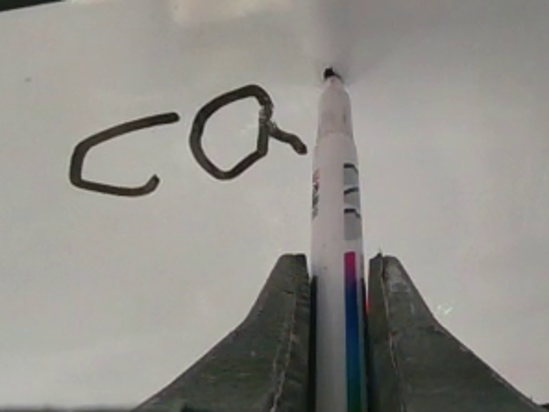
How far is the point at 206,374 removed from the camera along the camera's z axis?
9.1cm

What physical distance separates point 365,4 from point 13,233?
118 mm

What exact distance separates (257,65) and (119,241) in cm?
7.2

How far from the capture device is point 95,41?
0.615ft

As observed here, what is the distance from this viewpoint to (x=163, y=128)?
0.205m

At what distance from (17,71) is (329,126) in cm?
7.6

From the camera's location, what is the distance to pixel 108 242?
0.233 metres

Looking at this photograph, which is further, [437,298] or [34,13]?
[437,298]

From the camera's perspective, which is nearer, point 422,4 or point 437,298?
point 422,4

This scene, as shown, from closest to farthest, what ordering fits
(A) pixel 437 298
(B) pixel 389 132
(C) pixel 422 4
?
(C) pixel 422 4 → (B) pixel 389 132 → (A) pixel 437 298

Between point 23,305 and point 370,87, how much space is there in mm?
129

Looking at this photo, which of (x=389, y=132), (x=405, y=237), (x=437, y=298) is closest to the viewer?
(x=389, y=132)

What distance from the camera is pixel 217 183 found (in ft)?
0.717

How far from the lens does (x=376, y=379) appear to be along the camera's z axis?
102 millimetres

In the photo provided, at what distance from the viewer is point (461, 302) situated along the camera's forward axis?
256 mm

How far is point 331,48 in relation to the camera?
18.9cm

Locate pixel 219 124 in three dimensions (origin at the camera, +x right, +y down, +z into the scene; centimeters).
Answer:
(-1.4, -2.1, 20.5)

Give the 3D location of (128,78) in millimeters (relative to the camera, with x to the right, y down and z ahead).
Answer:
(-35, -31, 195)

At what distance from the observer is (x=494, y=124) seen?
205 mm

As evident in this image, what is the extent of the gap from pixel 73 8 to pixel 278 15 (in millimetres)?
46

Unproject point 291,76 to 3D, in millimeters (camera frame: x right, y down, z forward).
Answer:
(4, -32, 194)

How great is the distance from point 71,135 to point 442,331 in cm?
13.2
